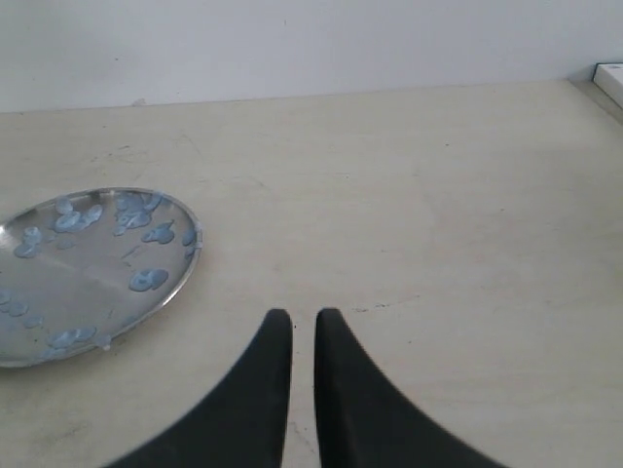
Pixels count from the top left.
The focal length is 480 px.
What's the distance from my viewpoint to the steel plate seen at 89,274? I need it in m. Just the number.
0.395

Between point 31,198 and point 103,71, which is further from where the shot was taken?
point 103,71

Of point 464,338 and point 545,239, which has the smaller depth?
point 464,338

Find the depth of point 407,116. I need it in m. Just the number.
0.594

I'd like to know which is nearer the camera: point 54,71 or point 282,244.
point 282,244

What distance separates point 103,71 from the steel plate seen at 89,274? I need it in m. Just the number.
0.339

